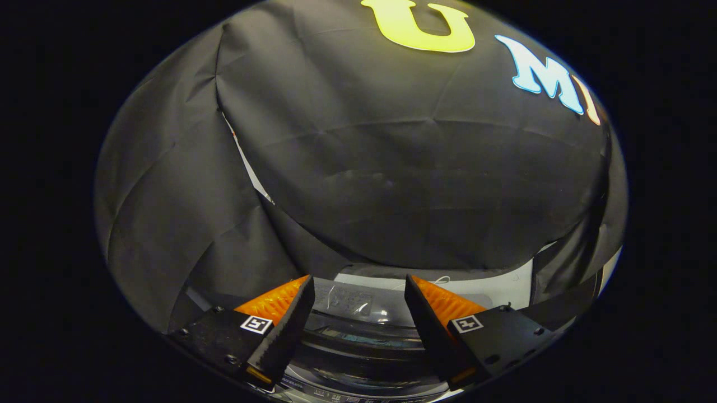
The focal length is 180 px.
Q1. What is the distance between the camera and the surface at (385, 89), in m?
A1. Around 0.303 meters.

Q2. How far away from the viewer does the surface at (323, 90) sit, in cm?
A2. Estimated at 31.5 centimeters.

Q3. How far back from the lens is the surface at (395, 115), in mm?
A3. That's 338 millimeters.

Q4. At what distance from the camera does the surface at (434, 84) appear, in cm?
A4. I'd say 27.5 centimeters.

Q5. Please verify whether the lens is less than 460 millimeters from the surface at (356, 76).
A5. Yes.

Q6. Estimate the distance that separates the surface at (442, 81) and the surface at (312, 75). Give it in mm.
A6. Roughly 285 millimeters in a straight line.

